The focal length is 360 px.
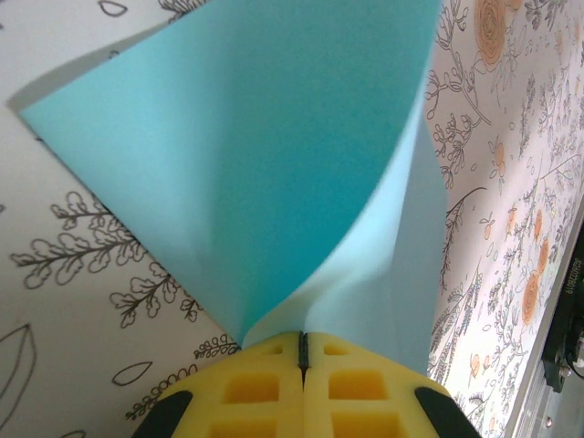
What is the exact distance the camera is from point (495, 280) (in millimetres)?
207

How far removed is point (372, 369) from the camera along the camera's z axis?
70mm

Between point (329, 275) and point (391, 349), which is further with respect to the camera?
point (391, 349)

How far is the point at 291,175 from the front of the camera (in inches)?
3.12

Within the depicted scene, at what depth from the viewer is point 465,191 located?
0.165 metres

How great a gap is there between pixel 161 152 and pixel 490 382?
24.3 centimetres

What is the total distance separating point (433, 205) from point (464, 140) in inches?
1.51

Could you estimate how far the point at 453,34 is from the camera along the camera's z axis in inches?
5.59

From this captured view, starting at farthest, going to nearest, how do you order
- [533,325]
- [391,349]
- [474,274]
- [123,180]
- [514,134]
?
[533,325] > [514,134] > [474,274] > [391,349] > [123,180]

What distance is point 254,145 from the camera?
0.074m

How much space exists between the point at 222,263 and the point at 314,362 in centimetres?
2.8

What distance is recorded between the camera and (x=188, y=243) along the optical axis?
0.232 feet

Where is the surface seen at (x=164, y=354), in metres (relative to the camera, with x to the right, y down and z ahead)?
(-0.026, 0.027, 0.071)

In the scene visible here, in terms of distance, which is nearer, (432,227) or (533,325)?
(432,227)

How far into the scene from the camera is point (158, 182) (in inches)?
2.56

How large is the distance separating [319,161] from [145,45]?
41 mm

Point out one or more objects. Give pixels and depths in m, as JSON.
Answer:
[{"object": "turquoise paper plane", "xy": [274, 164], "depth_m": 0.077}]

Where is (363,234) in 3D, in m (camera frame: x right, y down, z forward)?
(0.019, 0.004, 0.097)
